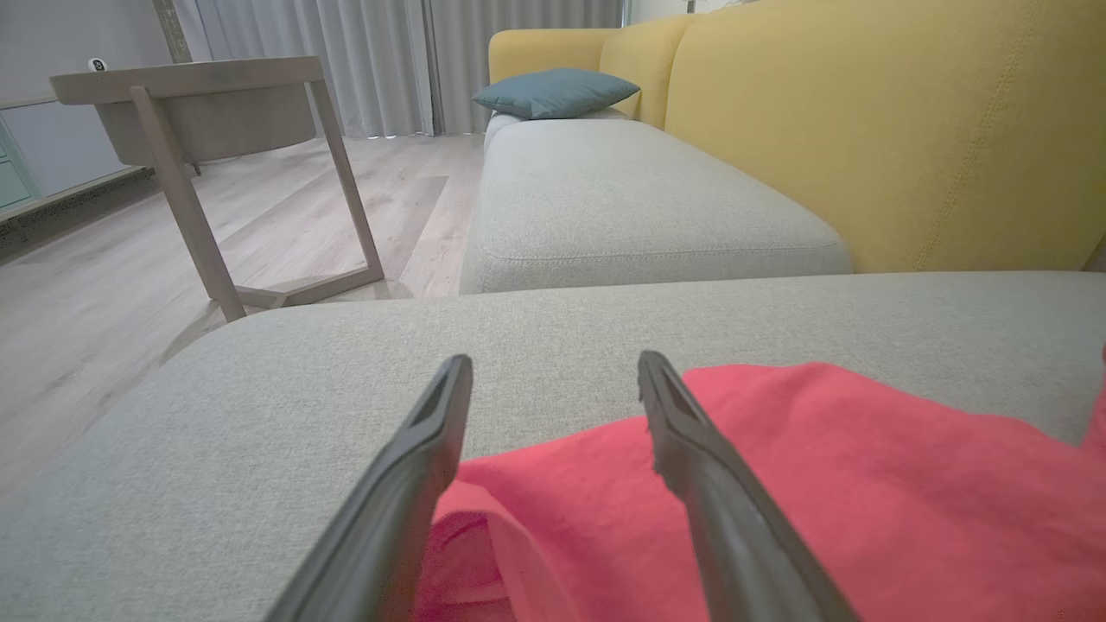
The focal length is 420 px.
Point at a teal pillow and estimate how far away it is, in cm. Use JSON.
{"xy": [558, 93], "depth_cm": 148.1}
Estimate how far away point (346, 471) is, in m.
0.22
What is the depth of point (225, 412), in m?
0.26
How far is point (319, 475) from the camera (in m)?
0.22
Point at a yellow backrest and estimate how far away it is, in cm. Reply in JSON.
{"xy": [908, 111], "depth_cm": 53.3}
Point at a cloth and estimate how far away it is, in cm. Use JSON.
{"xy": [1007, 538], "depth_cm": 14.1}
